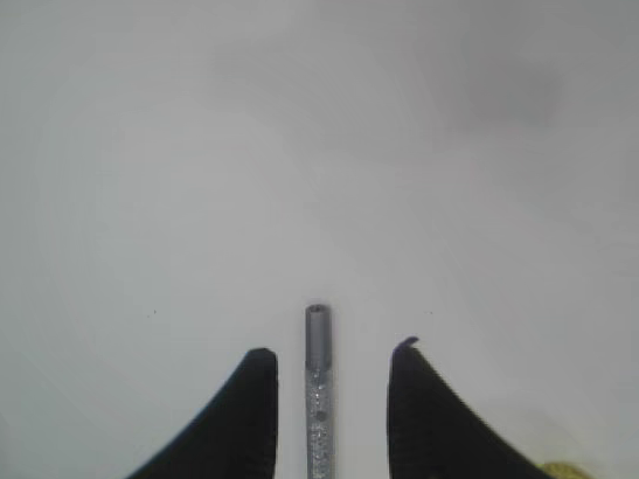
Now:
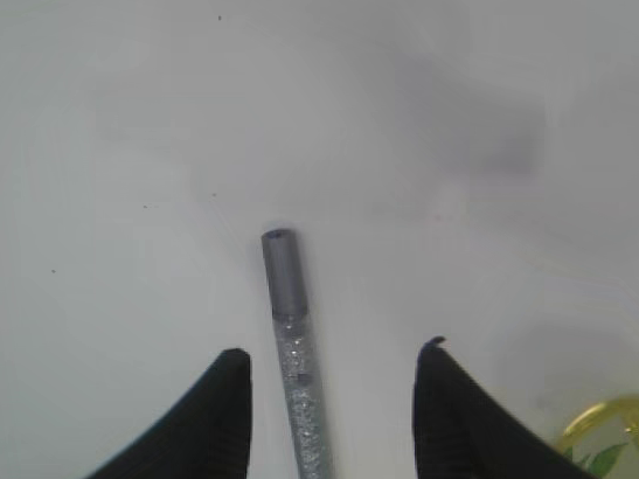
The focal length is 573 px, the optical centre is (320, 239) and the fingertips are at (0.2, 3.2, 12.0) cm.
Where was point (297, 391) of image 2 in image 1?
[315, 424]
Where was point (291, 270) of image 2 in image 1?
[323, 336]
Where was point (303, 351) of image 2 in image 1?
[323, 395]
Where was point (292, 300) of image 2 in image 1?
[321, 357]
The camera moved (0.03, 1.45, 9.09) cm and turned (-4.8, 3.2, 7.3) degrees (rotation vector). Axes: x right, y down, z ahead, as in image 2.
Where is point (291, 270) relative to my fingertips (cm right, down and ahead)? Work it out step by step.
Match in image 1: (323, 336)
Lens distortion: small, but the parallax is too slight for a reliable depth
Depth ≈ 21.0 cm
Right of the camera = (x - centre x) · depth / focal length = (291 - 320) · 21.0 / 573 = -1.1 cm
Down from the camera = (y - centre y) · depth / focal length = (270 - 239) · 21.0 / 573 = 1.1 cm
From the fingertips = (right, down, depth) - fingertips = (-1.1, 1.1, 21.0) - (0.2, 3.2, 12.0) = (-1.3, -2.1, 9.0) cm
Between the fingers? no
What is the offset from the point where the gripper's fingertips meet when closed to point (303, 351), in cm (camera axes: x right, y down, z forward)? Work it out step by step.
Match in image 1: (323, 395)
Lens distortion: small
Without the rotation = (323, 395) rotated by (4.8, -3.2, -7.3) degrees = (308, 345)
Disparity in y = 345 - 351 = -6 px, too small to triangulate
Depth ≈ 21.9 cm
Right of the camera = (x - centre x) · depth / focal length = (303 - 320) · 21.9 / 573 = -0.6 cm
Down from the camera = (y - centre y) · depth / focal length = (351 - 239) · 21.9 / 573 = 4.3 cm
From the fingertips = (right, down, depth) - fingertips = (-0.6, 4.3, 21.9) - (0.2, 3.2, 12.0) = (-0.8, 1.1, 9.9) cm
Between the fingers? no
